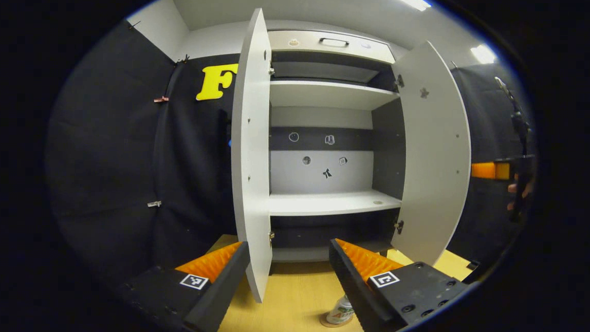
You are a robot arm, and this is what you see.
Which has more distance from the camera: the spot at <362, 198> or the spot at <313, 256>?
The spot at <362, 198>.
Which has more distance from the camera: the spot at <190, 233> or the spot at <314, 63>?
The spot at <190, 233>.
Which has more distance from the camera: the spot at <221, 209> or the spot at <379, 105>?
The spot at <221, 209>.
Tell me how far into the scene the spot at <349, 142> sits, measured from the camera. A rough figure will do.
750 millimetres.
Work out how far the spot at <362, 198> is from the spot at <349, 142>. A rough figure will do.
308 millimetres.
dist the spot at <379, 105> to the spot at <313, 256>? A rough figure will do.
753 millimetres.
